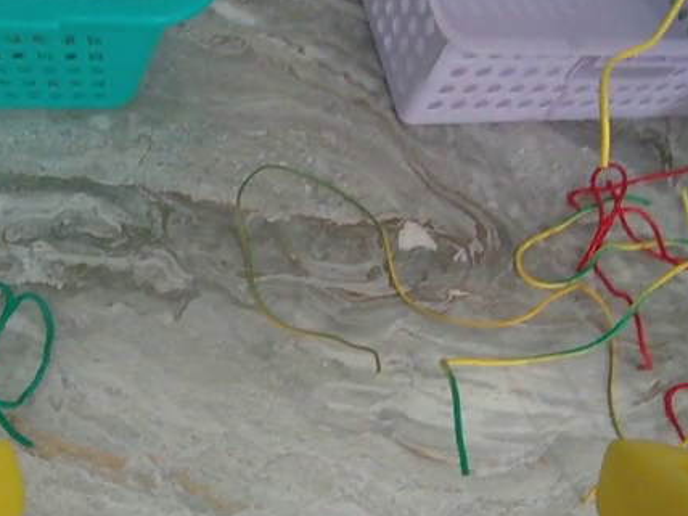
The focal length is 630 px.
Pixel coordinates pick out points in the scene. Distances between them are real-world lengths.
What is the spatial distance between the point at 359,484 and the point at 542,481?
0.091m

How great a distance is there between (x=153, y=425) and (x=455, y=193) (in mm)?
207

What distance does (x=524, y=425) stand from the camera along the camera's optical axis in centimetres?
31.9

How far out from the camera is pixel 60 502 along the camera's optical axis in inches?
9.76

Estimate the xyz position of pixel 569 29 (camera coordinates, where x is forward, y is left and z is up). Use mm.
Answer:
(451, -159, 162)

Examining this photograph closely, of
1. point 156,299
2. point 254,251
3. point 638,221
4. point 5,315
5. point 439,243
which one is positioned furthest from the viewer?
point 638,221

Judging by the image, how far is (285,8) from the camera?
0.392 m

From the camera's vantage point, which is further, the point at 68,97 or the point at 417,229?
the point at 417,229

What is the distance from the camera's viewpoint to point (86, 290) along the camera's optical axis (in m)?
0.285

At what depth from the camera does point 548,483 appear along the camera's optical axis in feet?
1.016

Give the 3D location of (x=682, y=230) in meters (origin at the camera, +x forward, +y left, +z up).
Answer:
(0.403, -0.209, 0.017)

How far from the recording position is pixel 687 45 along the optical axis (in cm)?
34.4

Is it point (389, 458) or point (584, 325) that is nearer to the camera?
point (389, 458)

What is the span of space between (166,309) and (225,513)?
0.308ft

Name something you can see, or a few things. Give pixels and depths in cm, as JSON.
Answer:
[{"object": "table", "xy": [180, 495], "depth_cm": 26.2}]

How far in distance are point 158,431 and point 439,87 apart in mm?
225

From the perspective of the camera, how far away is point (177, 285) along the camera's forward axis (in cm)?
29.9

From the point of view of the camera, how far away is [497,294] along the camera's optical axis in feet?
1.136
